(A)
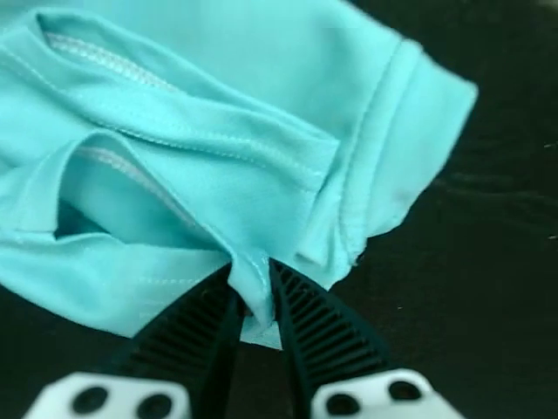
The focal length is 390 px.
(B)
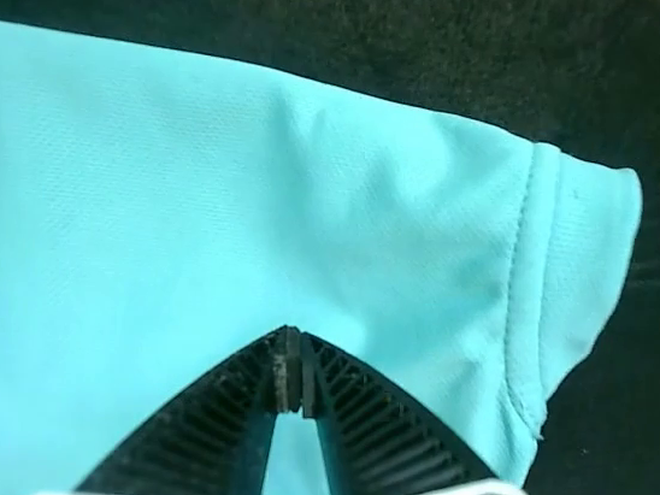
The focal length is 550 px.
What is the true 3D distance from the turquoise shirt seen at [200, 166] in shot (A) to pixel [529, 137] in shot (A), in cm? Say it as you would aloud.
Thirteen centimetres

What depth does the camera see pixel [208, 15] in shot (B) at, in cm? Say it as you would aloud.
Sixteen centimetres

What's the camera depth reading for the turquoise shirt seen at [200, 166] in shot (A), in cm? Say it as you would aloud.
Thirteen centimetres

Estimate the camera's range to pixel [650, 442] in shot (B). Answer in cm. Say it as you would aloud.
Nineteen centimetres

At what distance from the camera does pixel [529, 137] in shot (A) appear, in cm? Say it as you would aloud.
Fifteen centimetres

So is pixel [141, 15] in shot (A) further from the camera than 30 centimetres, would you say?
No

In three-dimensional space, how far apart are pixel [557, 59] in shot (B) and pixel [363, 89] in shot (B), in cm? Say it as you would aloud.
Six centimetres

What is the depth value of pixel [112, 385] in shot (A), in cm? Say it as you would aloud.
Seven centimetres

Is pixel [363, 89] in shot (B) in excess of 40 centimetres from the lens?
No

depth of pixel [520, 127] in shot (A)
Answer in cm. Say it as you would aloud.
Fifteen centimetres

